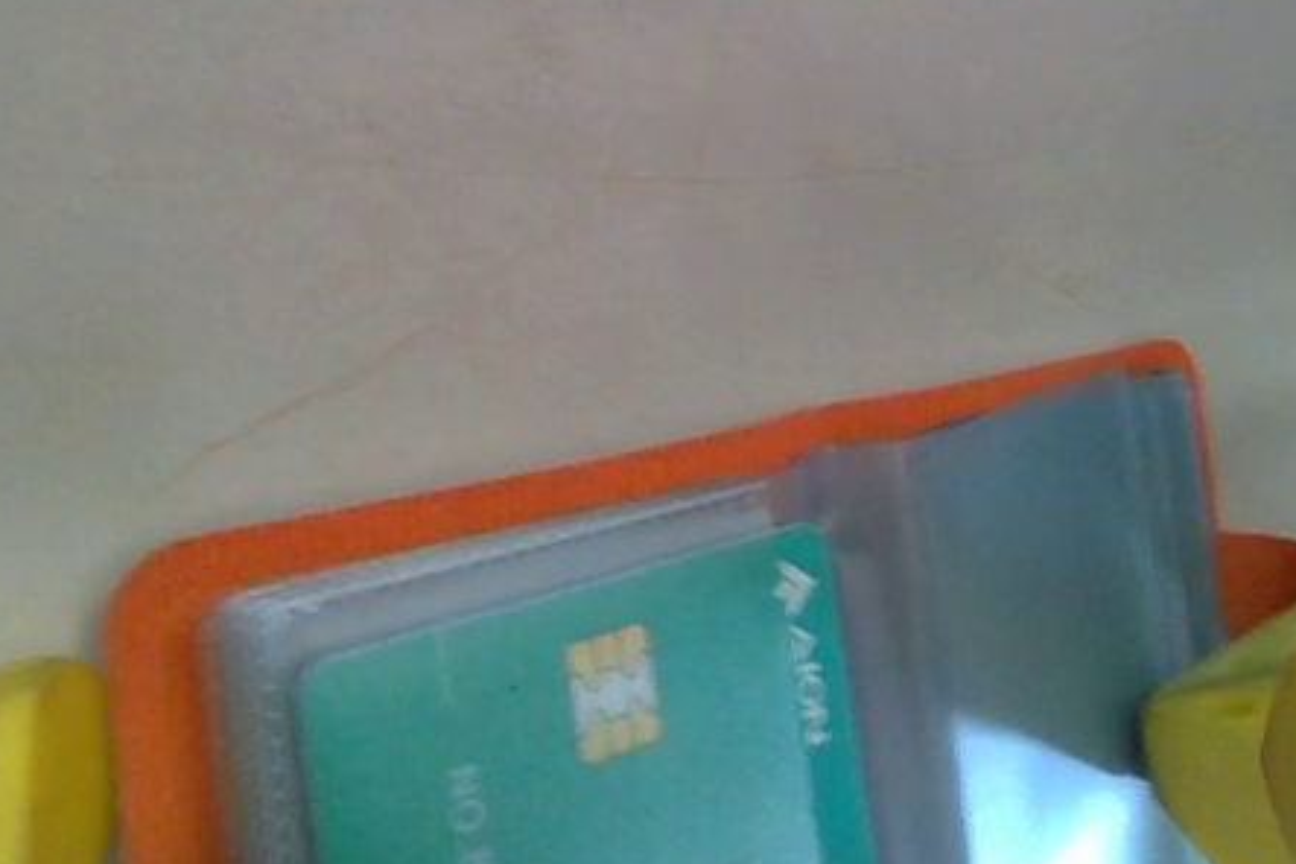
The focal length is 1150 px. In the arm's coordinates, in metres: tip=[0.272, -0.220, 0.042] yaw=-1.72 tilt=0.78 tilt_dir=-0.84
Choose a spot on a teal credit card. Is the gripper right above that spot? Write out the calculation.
Teal credit card: pixel (594, 786)
Where the gripper would land: (608, 684)
Offset right in the image: about -0.002 m
Offset up in the image: about -0.008 m
Image right, in the arm's axes = (cos(yaw), sin(yaw)) = (cos(-1.72), sin(-1.72)) = (-0.149, -0.989)
Image up, in the arm's axes = (-sin(yaw), cos(yaw)) = (0.989, -0.149)
Move = offset right * image right + offset up * image up = -0.002 * (-0.149, -0.989) + (-0.008) * (0.989, -0.149) = (-0.008, 0.003) m
Target = tip + move = (0.272, -0.220) + (-0.008, 0.003) = (0.264, -0.217) m
Length of the move = sqrt((-0.008)^2 + 0.003^2) = 0.009 m
Lined up (within 0.02 m)? 0.009 < 0.02, so yes
